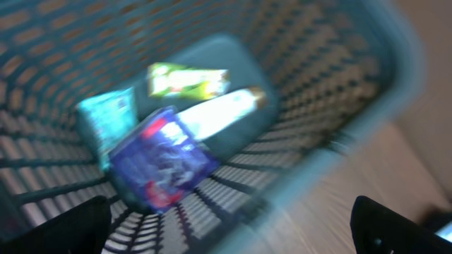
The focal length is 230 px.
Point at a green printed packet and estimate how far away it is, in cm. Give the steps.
Position in the image: (176, 80)
Edge pixels: (187, 97), (189, 66)
Size in the image = √((189 − 187)² + (97 − 66)²) = 31 px
Real size ≈ 5.5 cm
Depth = focal length × real size ÷ size in the image = 230 × 5.5 ÷ 31 = 40.8 cm
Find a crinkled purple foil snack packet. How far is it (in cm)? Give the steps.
Position in the image: (162, 162)
Edge pixels: (131, 189), (191, 134)
Size in the image = √((191 − 131)² + (189 − 134)²) = 81 px
Real size ≈ 11.9 cm
Depth = focal length × real size ÷ size in the image = 230 × 11.9 ÷ 81 = 33.8 cm
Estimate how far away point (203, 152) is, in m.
0.361
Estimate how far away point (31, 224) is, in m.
0.185
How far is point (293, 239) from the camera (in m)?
0.470
